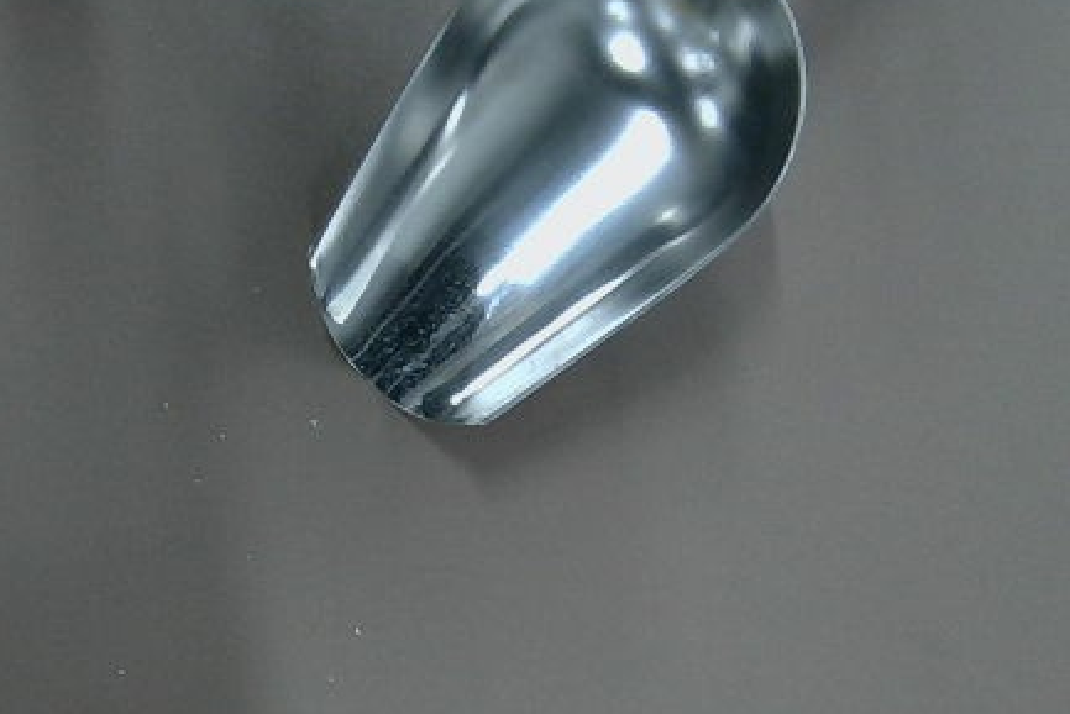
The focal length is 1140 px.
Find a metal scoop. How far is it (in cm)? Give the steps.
Position in the image: (569, 161)
Edges: (434, 44), (720, 251)
Span in pixels = √((720 − 434)² + (251 − 44)²) = 353 px
Physical span ≈ 9.6 cm
Distance from the camera = focal length × physical span ÷ span in pixels = 1140 × 9.6 ÷ 353 = 31.0 cm
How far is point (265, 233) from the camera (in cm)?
33.9
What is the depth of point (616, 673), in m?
0.340
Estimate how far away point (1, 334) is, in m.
0.338
